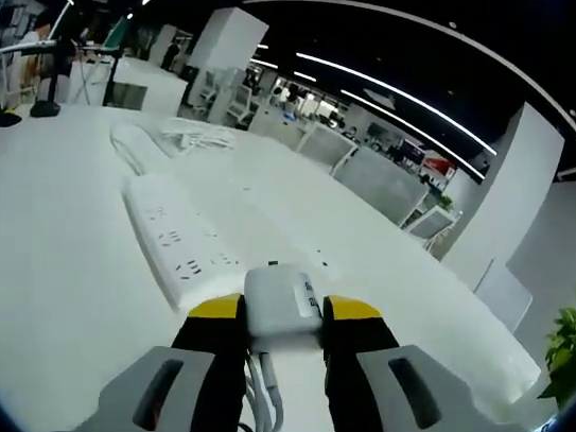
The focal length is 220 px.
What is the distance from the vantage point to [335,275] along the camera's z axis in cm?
36.3

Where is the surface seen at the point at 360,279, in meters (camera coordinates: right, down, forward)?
(0.131, 0.117, 0.384)

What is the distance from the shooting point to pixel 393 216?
0.930m

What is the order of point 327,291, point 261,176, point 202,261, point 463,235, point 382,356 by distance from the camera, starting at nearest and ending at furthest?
point 382,356, point 202,261, point 327,291, point 261,176, point 463,235

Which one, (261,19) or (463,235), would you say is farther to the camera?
(261,19)

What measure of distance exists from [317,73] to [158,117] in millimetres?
4986

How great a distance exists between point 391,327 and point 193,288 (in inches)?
11.93

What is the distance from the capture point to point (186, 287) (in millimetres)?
186

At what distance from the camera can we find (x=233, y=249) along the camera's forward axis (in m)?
0.297

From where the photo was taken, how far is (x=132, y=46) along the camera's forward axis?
3.387 m

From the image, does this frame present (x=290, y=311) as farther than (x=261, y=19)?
No

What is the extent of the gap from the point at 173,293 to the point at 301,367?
0.494 feet

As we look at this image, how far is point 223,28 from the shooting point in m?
3.244

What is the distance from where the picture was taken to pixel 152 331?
156 mm

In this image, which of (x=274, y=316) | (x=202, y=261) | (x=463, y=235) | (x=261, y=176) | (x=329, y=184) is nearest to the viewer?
(x=274, y=316)

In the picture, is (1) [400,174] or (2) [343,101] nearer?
(1) [400,174]

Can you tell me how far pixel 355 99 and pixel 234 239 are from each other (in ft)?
16.770

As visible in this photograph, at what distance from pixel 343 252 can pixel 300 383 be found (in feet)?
0.965

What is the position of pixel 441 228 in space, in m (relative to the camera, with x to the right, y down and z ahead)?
(1.183, 0.117, 1.437)

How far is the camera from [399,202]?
919 millimetres

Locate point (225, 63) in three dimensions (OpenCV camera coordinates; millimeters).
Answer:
(-1332, -3227, 3832)

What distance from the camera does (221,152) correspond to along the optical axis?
580mm

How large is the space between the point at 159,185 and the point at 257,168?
13.79 inches
